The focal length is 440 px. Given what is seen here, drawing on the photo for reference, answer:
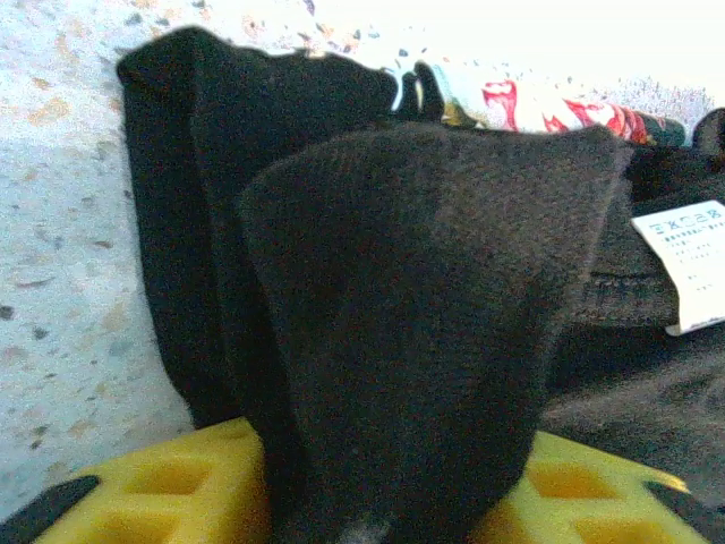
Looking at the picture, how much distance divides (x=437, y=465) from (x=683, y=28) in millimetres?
229

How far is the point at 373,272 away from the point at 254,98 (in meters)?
0.033

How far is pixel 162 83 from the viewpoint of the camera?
6.9cm

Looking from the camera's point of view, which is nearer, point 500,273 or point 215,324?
point 500,273

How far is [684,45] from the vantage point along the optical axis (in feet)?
0.639

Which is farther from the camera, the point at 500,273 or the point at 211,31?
the point at 211,31

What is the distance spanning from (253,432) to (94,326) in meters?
0.032

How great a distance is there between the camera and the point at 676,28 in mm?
188

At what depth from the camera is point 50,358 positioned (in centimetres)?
6.8

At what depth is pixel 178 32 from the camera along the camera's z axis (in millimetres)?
68

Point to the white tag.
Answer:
[693, 264]

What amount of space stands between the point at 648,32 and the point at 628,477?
18.3cm

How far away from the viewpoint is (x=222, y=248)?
6.8 centimetres

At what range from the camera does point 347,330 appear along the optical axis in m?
0.059

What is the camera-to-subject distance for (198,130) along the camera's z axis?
0.214ft

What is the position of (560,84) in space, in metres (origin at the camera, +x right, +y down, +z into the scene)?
(0.064, -0.060, 0.141)

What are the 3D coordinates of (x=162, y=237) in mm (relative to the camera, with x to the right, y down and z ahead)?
(-33, -6, 72)
